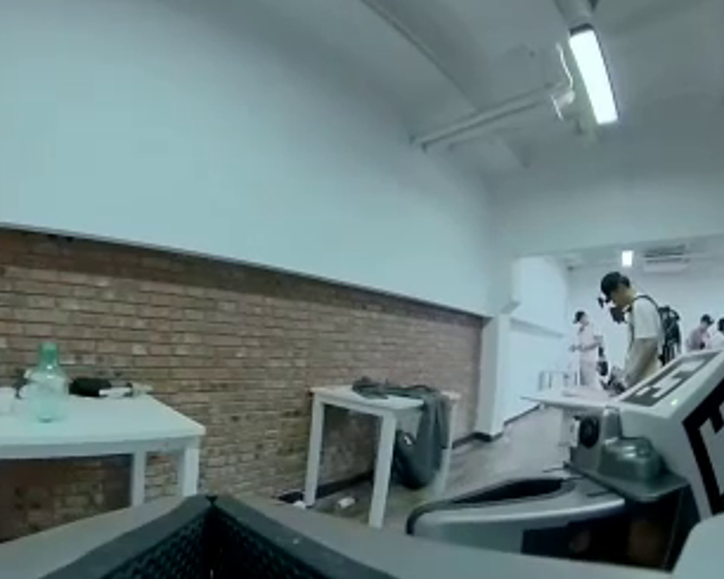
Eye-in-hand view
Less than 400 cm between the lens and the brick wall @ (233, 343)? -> Yes.
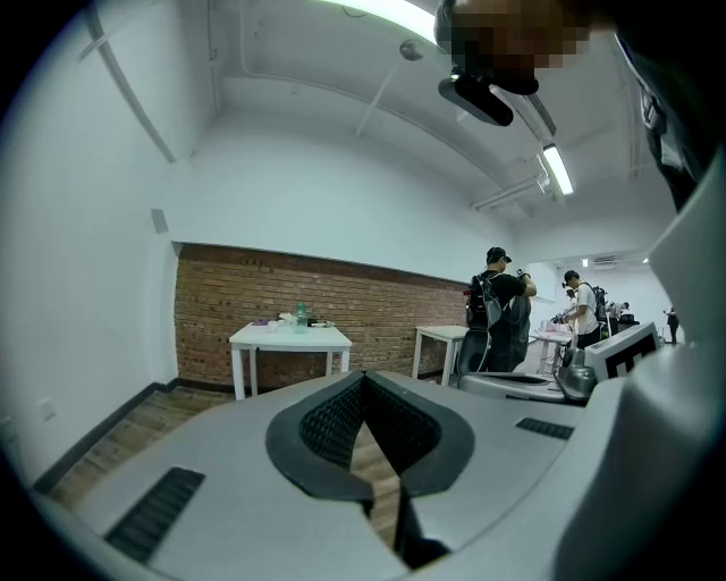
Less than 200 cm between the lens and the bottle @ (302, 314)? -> Yes.
